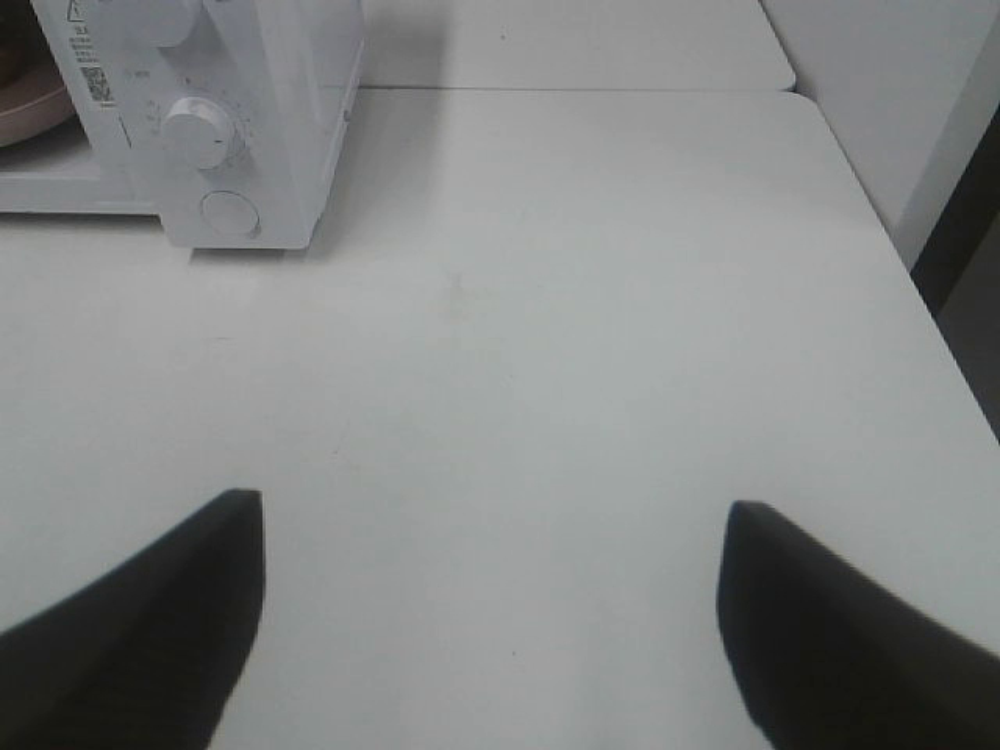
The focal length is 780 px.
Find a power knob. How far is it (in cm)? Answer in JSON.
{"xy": [199, 133], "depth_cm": 44.4}
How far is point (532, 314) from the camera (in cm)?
50.3
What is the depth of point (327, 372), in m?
0.469
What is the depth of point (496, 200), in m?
0.588
